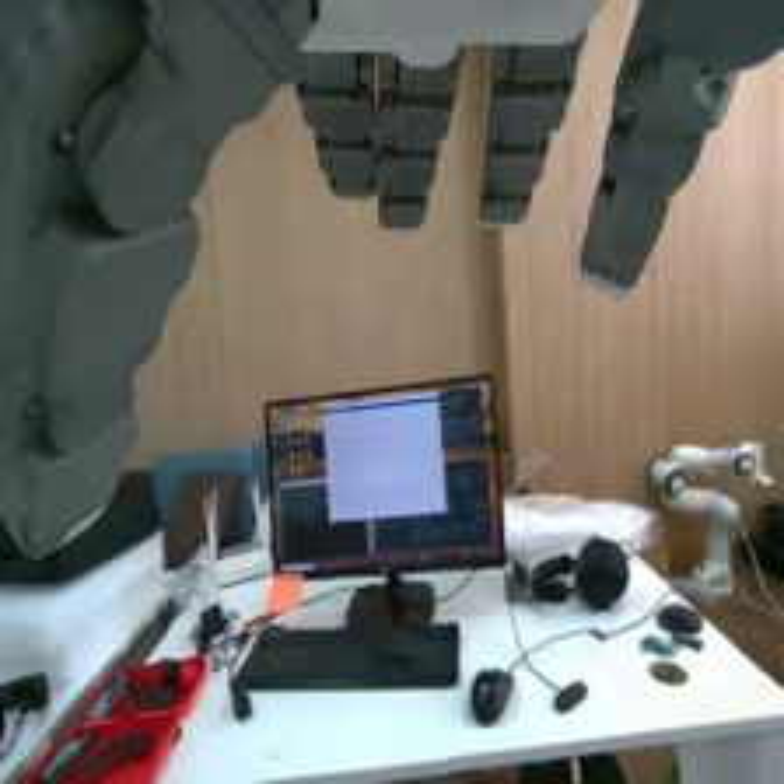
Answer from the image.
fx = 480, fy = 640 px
Taking its longest dimension, the black-framed monitor measures about 52.5 cm.
Going straight from the black keyboard to the black-framed monitor covers 29.9 cm.
The z-distance from the camera to the black keyboard is 94.9 cm.
